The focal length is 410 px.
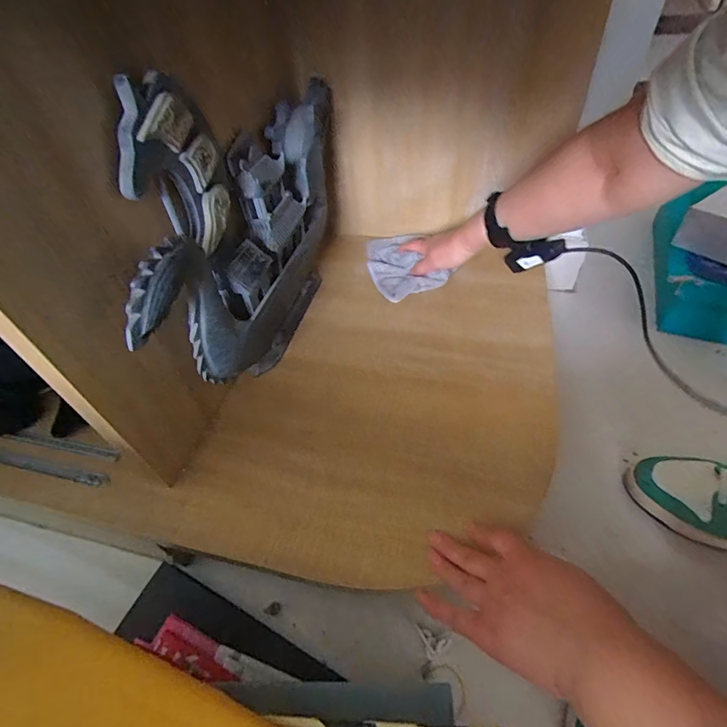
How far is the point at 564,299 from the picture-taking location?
737mm

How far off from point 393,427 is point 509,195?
0.29 metres

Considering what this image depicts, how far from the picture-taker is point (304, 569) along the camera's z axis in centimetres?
37.1

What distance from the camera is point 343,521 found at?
1.301ft

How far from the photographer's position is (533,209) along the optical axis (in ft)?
1.39

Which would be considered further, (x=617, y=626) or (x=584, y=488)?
(x=584, y=488)

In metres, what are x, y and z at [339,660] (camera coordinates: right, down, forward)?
(-0.024, 0.299, 0.409)

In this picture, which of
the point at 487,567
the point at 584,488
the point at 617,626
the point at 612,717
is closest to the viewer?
the point at 612,717

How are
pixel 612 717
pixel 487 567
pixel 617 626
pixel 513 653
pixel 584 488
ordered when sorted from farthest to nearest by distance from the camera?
pixel 584 488
pixel 487 567
pixel 513 653
pixel 617 626
pixel 612 717

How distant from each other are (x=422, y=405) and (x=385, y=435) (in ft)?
0.20

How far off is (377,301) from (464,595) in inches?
16.27

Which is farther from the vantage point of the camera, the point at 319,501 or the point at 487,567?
the point at 319,501

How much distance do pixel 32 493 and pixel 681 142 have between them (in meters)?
0.66

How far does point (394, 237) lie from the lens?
2.375 ft

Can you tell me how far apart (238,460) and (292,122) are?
0.43 m

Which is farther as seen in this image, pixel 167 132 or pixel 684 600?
pixel 684 600

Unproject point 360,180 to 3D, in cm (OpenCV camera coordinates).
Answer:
(-0.5, -30.0, 66.6)

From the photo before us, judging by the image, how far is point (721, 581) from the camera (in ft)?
1.44

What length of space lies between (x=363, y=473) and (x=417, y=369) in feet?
0.52

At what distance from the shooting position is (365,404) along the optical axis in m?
0.49

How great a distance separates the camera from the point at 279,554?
1.252 ft

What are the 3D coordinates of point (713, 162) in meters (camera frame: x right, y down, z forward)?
(0.228, -0.131, 0.264)

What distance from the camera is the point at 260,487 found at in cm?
42.6
